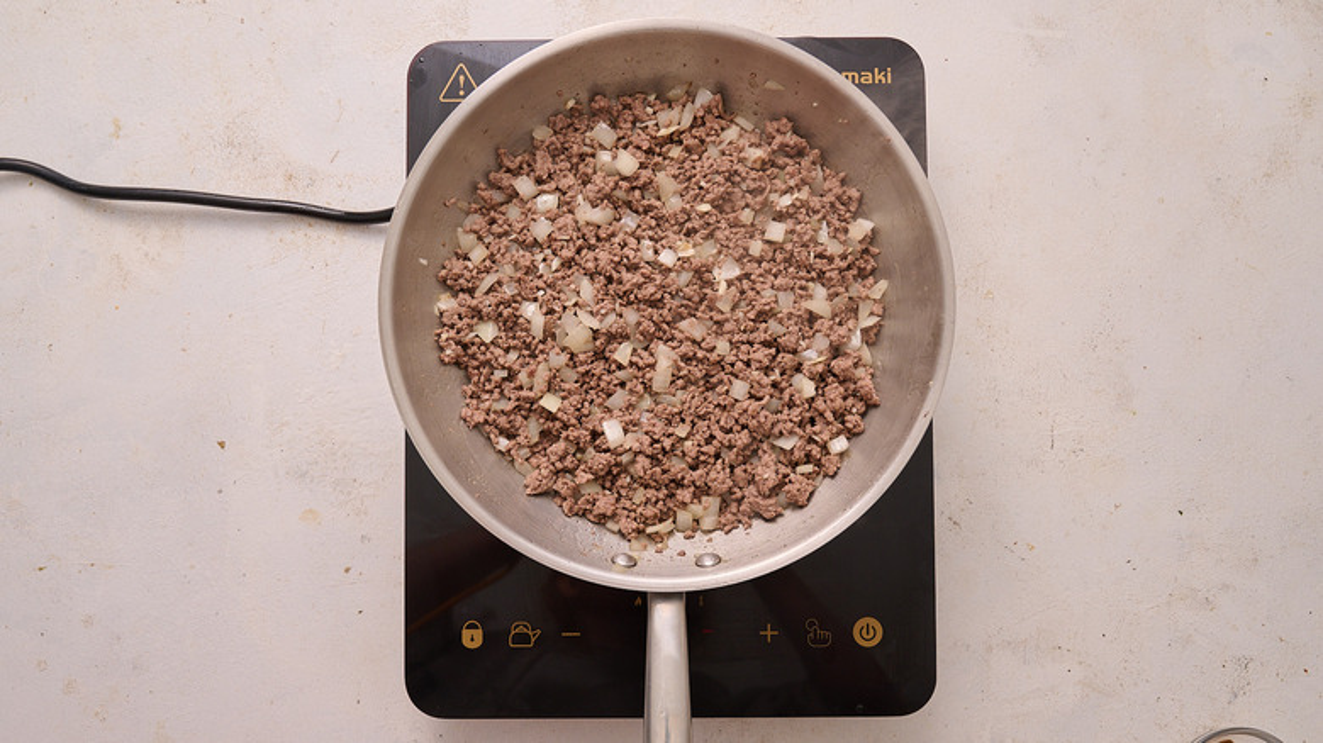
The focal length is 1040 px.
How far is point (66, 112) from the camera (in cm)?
64.8
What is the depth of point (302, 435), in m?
0.632
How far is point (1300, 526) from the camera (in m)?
0.643
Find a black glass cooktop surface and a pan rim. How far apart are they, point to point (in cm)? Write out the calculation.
Black glass cooktop surface: at (735, 628), depth ≈ 58.4 cm
Pan rim: at (602, 569), depth ≈ 51.0 cm
Gap in the image plane ≈ 8.5 cm
Depth gap = 58.4 - 51.0 = 7.4 cm
Straight-line distance = √(gap in the image plane² + depth gap²) = √(8.5² + 7.4²) = 11.3 cm
